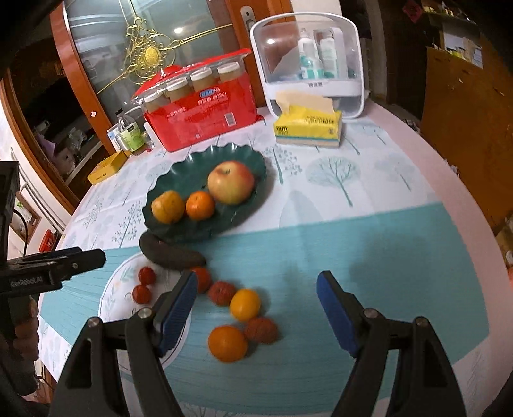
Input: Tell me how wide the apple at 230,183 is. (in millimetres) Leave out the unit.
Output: 65
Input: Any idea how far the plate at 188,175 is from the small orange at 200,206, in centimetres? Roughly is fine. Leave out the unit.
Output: 15
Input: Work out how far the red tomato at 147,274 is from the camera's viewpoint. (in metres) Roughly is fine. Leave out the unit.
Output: 0.24
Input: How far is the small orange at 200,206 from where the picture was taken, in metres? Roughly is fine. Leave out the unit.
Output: 0.28
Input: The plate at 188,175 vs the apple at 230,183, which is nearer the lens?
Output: apple
